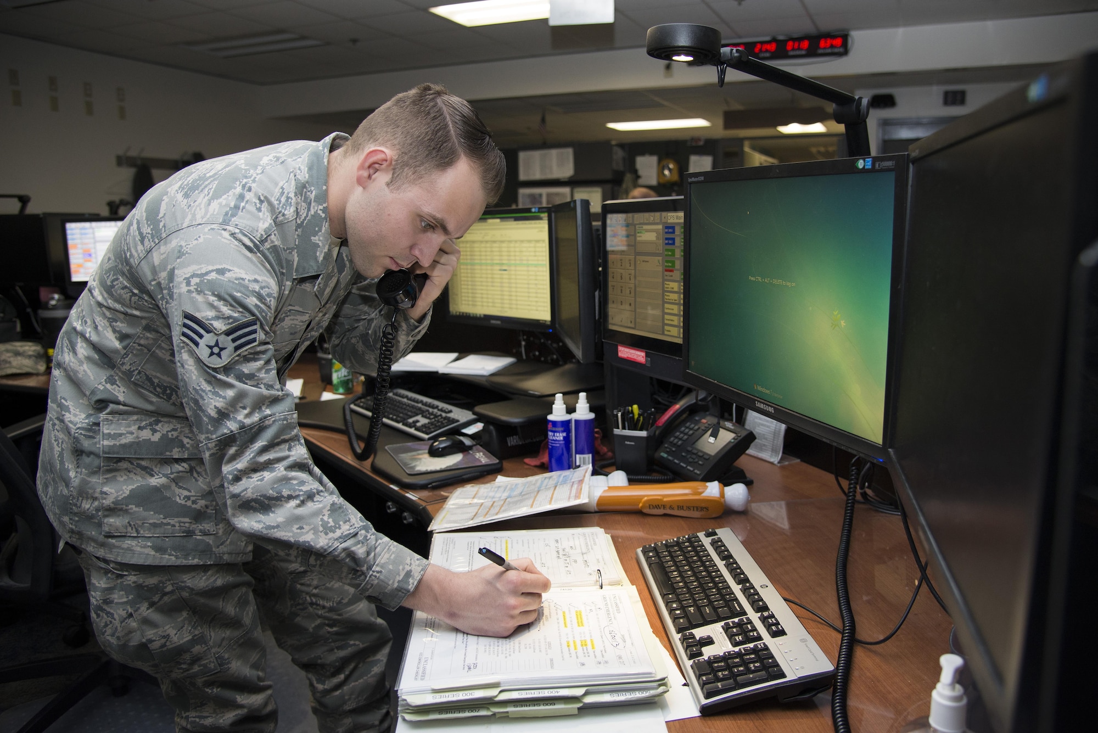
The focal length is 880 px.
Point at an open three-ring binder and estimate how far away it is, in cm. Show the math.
Position in the image: (543, 650)
Edges: (401, 672), (642, 610)
Size in the image = sqrt((642 - 401)^2 + (672 - 610)^2) = 249 px
Physical size: about 27.4 cm
Distance from the camera = focal length * physical size / size in the image = 880 * 27.4 / 249 = 96.8 cm
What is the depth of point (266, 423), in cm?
103.2
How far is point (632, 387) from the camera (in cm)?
174.6
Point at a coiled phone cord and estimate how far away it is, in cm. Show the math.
Position in the image: (376, 395)
Edges: (358, 459), (396, 309)
Size in the image = sqrt((396 - 358)^2 + (459 - 309)^2) = 155 px
Physical size: about 28.5 cm
Distance from the camera = focal length * physical size / size in the image = 880 * 28.5 / 155 = 161.8 cm
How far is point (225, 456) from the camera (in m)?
1.029
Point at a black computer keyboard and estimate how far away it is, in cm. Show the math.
Position in the image: (729, 625)
Edges: (659, 543), (797, 699)
Size in the image = sqrt((797 - 659)^2 + (699 - 543)^2) = 208 px
Physical size: about 23.3 cm
Distance from the camera = focal length * physical size / size in the image = 880 * 23.3 / 208 = 98.6 cm
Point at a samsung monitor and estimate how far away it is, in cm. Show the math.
Position in the image: (797, 293)
Edges: (786, 163), (812, 434)
Size in the image = sqrt((812 - 786)^2 + (434 - 163)^2) = 272 px
Physical size: about 35.8 cm
Distance from the camera = focal length * physical size / size in the image = 880 * 35.8 / 272 = 115.8 cm
